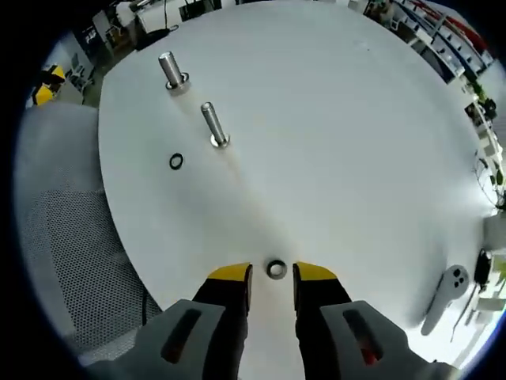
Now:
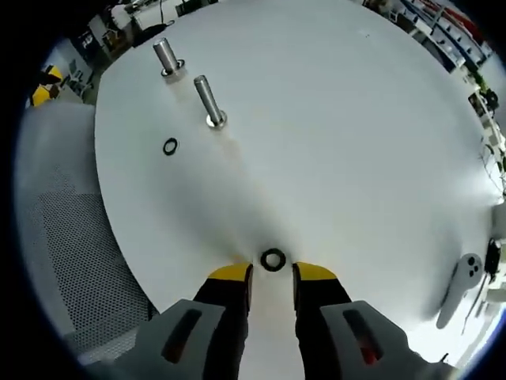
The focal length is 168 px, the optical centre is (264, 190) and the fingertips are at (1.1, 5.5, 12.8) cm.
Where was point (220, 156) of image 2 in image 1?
[223, 173]
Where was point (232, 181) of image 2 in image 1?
[234, 197]
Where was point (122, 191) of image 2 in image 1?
[128, 197]
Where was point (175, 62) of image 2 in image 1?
[179, 75]
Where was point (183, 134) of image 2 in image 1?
[188, 149]
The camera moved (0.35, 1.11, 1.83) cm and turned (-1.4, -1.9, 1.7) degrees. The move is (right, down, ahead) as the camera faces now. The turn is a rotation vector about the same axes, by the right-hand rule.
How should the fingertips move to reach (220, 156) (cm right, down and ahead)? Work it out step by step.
Same point in image 1: (223, 173)
Lens distortion: too large to triangulate
Depth by eye ≈ 14.3 cm
Right of the camera ≈ -3.9 cm
Down from the camera ≈ -3.0 cm
From the fingertips = (right, down, depth) - fingertips = (-3.9, -3.0, 14.3) - (1.1, 5.5, 12.8) = (-5.0, -8.5, 1.5) cm
Between the fingers? no
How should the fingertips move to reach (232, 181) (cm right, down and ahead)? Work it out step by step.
Same point in image 1: (234, 197)
Lens distortion: small
Corrected for the turn = (234, 197) rotated by (1.4, 1.9, -1.7) degrees = (240, 194)
Shift in y = 194 - 181 = 13 px
Pixels from centre = 194 - 190 = 4 px
Depth = (focal length * move down - pixels from centre * move ahead) / shift = (168 * 1.11 - 4 * 1.83) / 13 = (186.48 - 7.32) / 13 = 179.16 / 13 = 13.8 cm
Right of the camera = (x - centre x) * depth / focal length = (232 - 264) * 13.8 / 168 = -2.6 cm
Down from the camera = (y - centre y) * depth / focal length = (181 - 190) * 13.8 / 168 = -0.7 cm
From the fingertips = (right, down, depth) - fingertips = (-2.6, -0.7, 13.8) - (1.1, 5.5, 12.8) = (-3.7, -6.2, 1.0) cm
Between the fingers? no
